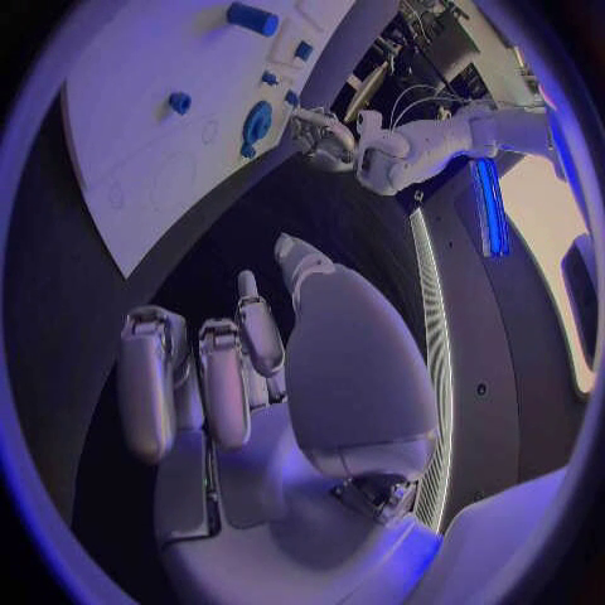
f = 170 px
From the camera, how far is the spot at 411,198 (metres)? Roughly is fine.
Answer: about 2.41 m
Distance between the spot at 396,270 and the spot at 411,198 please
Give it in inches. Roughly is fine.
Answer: about 73 in
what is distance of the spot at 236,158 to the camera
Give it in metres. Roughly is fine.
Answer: about 0.24 m
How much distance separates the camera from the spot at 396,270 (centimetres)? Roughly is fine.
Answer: about 149 cm
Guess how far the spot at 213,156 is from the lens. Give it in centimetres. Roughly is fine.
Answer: about 19 cm
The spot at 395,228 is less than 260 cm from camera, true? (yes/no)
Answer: yes
